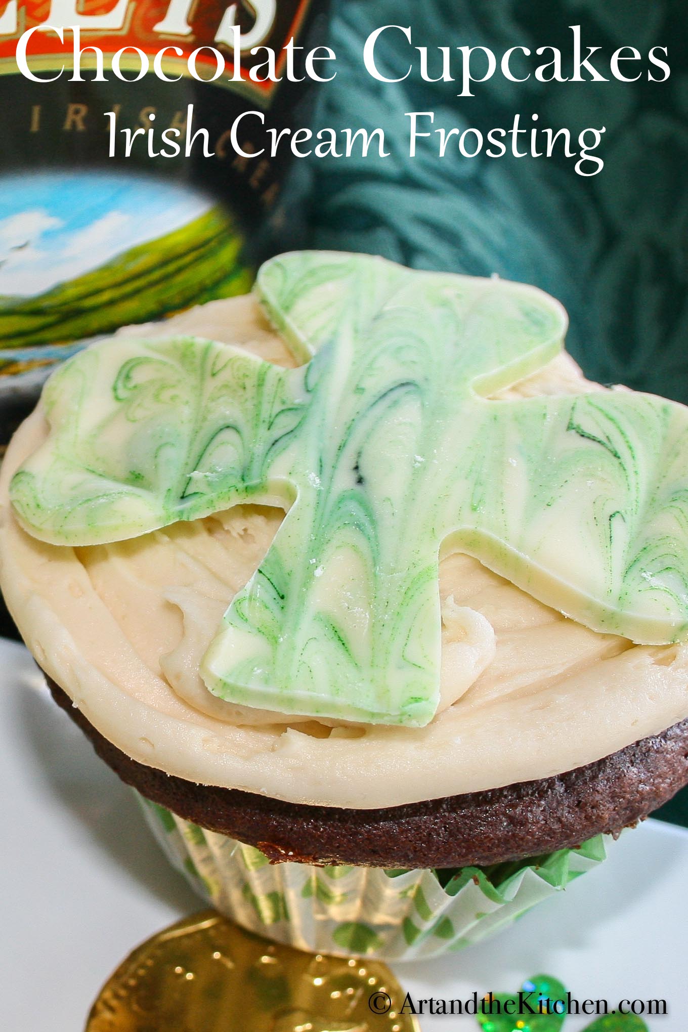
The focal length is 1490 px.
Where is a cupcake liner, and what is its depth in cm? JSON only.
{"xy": [365, 895], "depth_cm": 20.8}
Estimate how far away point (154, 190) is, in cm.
24.3
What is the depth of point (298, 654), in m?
0.179
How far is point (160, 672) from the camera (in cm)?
18.9
